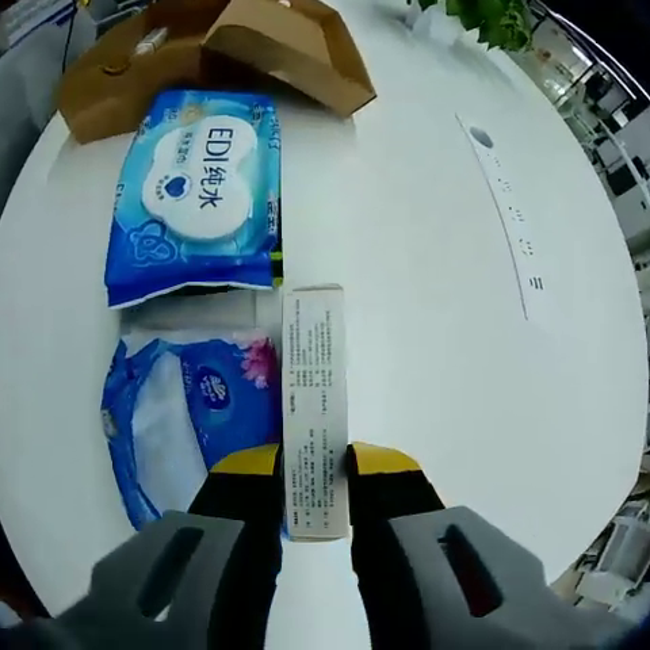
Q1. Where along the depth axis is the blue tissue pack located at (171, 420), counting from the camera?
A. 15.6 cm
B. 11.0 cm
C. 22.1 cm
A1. B

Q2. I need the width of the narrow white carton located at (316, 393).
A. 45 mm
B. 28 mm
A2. B

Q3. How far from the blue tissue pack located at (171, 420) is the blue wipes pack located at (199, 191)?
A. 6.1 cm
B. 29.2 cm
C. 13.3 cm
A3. C

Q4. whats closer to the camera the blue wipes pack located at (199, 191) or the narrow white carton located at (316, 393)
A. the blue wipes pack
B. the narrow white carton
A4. B

